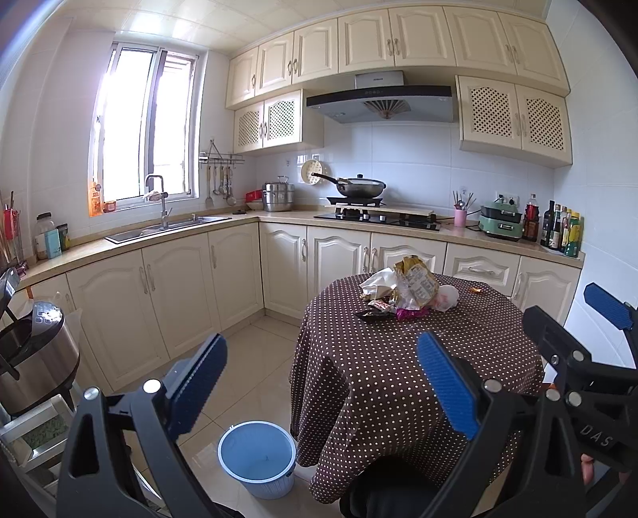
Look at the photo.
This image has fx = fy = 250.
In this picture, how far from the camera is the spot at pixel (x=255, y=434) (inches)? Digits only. 26.9
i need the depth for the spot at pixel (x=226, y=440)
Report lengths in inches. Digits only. 23.5
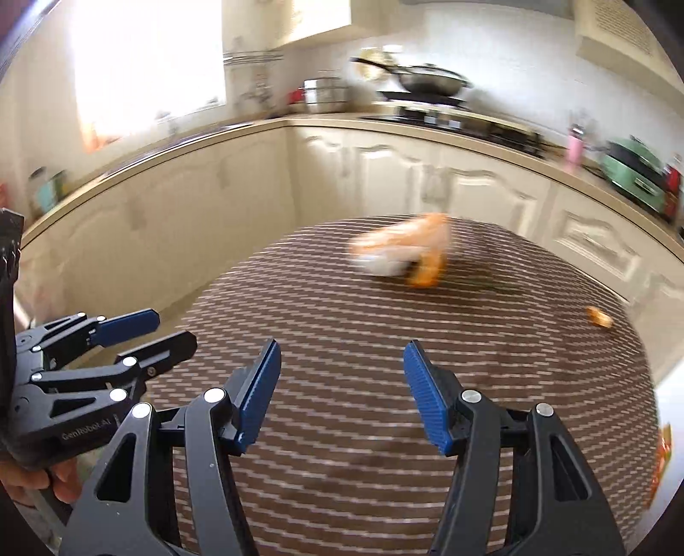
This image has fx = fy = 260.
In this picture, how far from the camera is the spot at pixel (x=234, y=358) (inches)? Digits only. 8.5
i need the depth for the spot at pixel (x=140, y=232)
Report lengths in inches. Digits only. 34.8
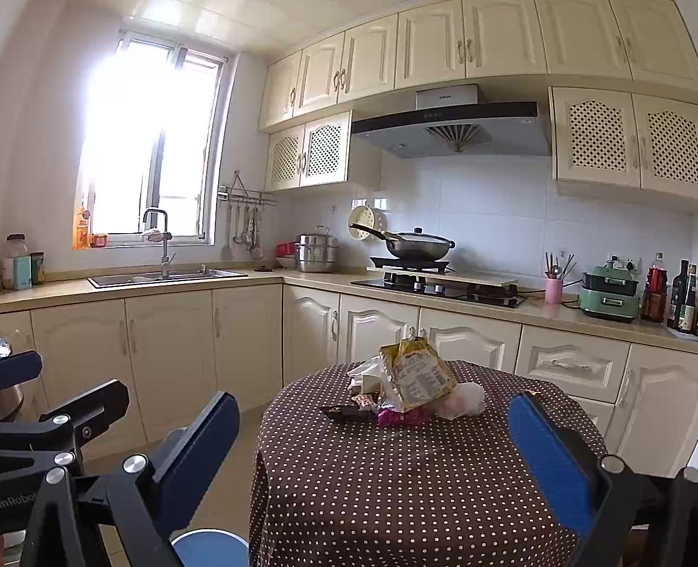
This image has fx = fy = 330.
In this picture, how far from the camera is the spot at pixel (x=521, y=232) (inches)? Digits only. 59.2
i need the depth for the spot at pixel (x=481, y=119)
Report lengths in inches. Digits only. 44.7
